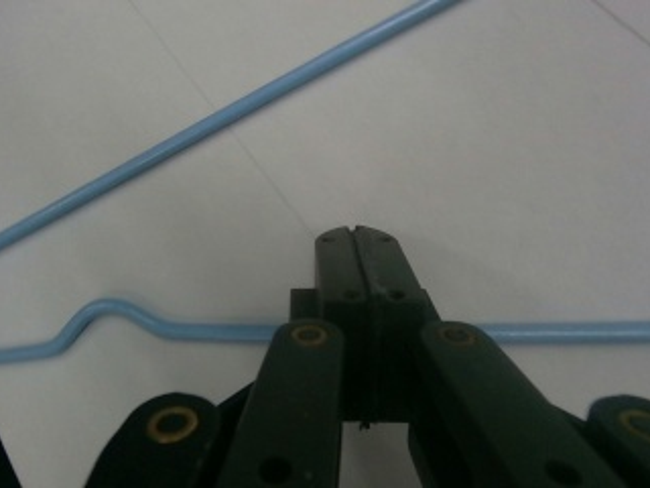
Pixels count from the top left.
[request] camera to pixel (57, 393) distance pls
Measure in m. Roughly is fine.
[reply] Depth: 0.13 m.
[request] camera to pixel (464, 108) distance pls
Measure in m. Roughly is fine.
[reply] Depth: 0.11 m.
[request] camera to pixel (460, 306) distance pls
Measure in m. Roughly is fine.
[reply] Depth: 0.11 m.
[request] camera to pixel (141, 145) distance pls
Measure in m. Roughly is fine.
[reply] Depth: 0.13 m.
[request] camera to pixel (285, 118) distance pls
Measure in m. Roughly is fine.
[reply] Depth: 0.12 m.
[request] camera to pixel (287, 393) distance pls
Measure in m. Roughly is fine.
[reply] Depth: 0.05 m.
